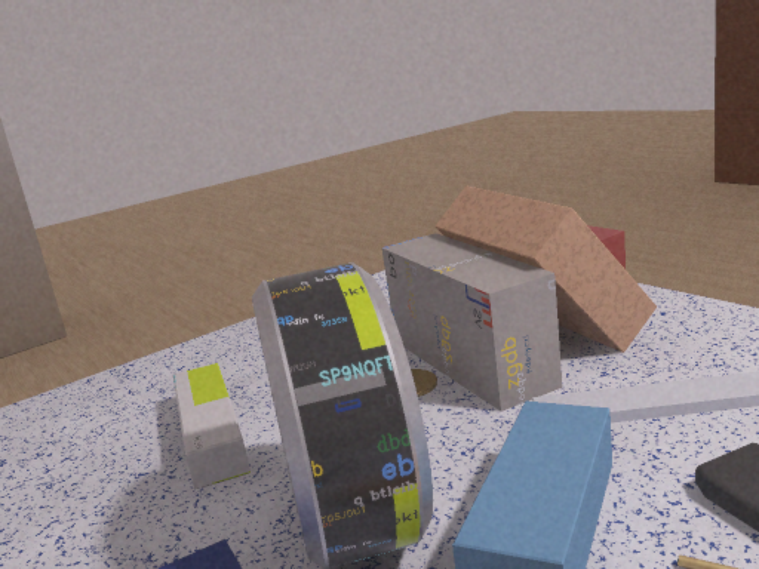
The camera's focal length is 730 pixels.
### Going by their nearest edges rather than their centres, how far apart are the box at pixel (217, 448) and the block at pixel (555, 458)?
0.10 m

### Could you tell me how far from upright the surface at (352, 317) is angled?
59 degrees

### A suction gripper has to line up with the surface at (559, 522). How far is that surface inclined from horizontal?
0 degrees

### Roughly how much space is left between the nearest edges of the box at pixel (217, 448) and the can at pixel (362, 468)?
0.02 m

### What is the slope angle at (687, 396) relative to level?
2 degrees

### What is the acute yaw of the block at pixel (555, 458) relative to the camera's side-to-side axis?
65 degrees

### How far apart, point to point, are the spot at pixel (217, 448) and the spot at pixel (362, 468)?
0.10 m

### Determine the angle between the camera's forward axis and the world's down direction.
71 degrees

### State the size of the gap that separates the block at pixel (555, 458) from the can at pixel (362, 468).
0.01 m

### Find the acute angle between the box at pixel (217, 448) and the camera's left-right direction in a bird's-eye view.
71 degrees

